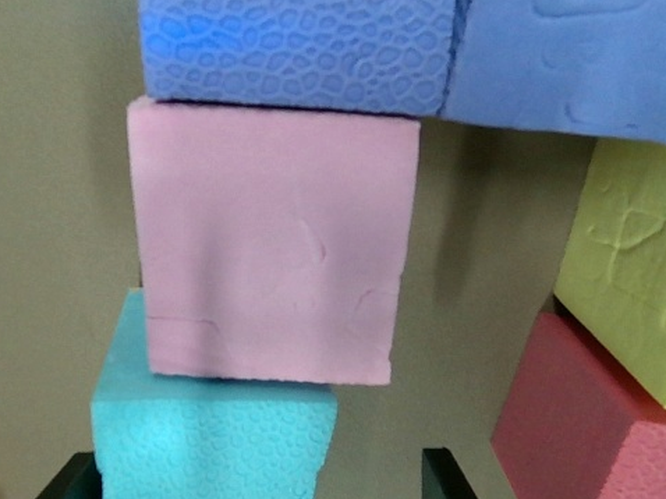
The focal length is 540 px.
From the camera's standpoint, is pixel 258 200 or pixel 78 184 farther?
pixel 78 184

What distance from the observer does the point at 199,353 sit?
12.1 cm

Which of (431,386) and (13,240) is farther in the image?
(431,386)

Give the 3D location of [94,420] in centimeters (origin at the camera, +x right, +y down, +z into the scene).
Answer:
(-5.5, 4.0, 12.0)

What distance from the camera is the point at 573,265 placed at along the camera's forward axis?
7.06 inches

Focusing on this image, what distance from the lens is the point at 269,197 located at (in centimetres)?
11.0

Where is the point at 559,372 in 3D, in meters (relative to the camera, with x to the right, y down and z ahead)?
(0.072, 0.040, 0.176)

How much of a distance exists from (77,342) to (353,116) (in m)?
0.140

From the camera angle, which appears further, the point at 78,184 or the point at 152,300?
the point at 78,184

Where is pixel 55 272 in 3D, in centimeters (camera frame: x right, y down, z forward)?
(-9.5, 0.8, 17.9)

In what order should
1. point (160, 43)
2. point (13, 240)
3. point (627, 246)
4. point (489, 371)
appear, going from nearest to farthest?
point (160, 43), point (627, 246), point (13, 240), point (489, 371)

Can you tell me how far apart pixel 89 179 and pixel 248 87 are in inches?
3.58

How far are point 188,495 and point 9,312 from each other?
102 mm

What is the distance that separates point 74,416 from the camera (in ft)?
0.655

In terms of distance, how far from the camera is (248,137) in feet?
0.346

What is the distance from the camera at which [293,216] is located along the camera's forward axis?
4.41 inches

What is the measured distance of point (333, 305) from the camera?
4.72 inches

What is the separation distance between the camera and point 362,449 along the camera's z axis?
0.212 m

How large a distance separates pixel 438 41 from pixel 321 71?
2.3 cm

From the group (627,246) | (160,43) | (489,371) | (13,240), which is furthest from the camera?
(489,371)

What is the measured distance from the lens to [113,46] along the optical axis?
155 mm

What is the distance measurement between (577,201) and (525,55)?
0.086 metres

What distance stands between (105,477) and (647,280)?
147 mm
